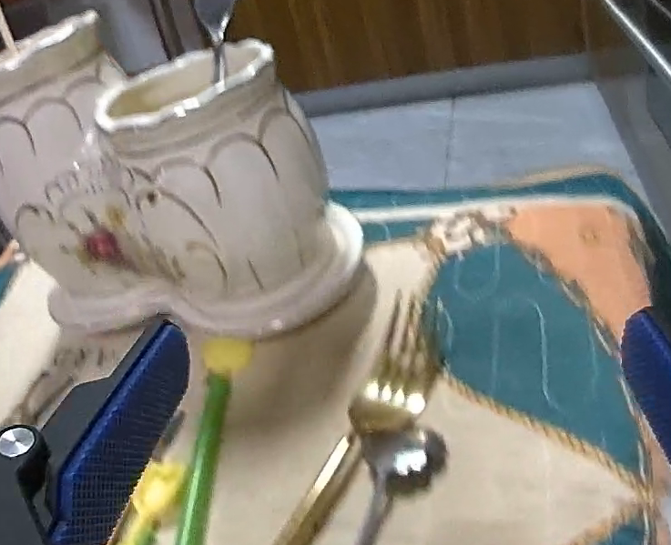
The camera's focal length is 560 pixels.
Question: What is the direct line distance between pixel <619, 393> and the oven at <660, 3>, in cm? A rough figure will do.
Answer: 75

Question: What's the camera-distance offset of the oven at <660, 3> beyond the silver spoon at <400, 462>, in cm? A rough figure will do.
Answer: 47

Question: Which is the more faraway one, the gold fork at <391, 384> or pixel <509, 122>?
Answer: pixel <509, 122>

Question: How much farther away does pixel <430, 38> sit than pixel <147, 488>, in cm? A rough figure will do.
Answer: 132

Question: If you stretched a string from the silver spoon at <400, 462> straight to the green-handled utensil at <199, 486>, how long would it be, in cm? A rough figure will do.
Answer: 7

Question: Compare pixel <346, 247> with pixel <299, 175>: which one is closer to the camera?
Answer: pixel <299, 175>

